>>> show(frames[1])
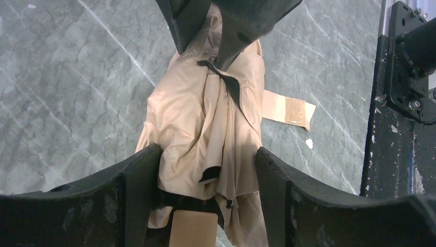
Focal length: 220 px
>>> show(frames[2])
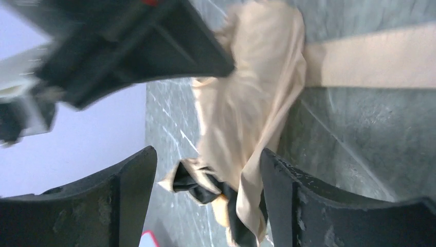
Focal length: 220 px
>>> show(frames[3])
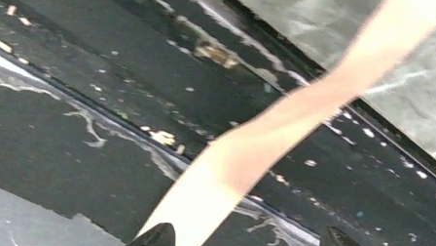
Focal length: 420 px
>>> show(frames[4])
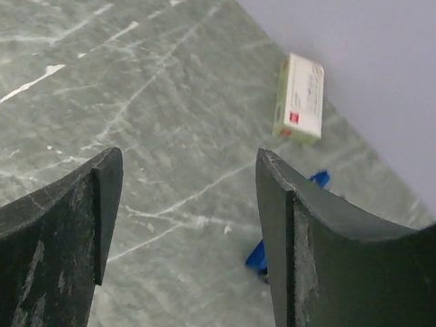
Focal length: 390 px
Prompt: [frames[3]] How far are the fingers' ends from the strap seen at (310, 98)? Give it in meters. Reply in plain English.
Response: Looks like 0.068 m.

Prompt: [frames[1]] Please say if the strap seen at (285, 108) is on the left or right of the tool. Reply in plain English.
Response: Right, judging by the image.

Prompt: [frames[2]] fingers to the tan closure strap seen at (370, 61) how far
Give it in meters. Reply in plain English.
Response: Approximately 0.112 m.

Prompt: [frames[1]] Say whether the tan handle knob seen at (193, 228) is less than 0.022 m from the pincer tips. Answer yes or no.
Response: no

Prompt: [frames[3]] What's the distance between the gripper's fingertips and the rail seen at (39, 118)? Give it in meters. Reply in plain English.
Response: 0.097 m.

